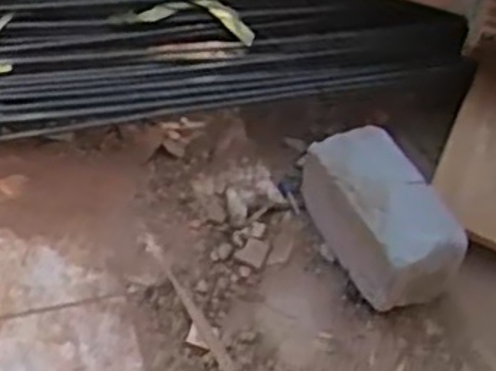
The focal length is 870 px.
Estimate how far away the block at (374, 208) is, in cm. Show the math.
Opposite edges: (325, 138), (436, 298)
Real size ≈ 22.6 cm
Apparent size = √((436 − 325)² + (298 − 138)²) = 195 px
Depth = focal length × real size ÷ apparent size = 870 × 22.6 ÷ 195 = 100.8 cm
